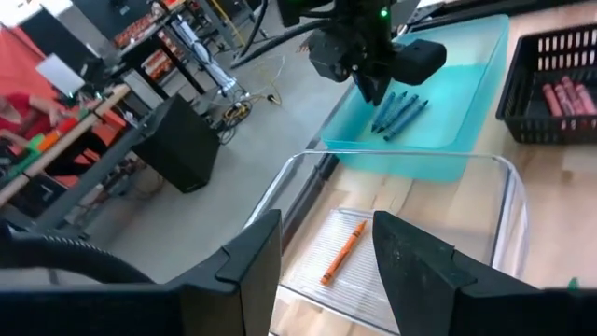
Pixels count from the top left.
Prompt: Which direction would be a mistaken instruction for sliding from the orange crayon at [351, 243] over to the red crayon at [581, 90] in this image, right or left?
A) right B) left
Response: B)

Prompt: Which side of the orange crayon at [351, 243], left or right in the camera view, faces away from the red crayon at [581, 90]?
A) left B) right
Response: A)

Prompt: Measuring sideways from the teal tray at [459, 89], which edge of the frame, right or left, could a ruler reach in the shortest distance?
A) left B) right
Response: B)

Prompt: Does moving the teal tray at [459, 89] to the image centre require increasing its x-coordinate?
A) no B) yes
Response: A)

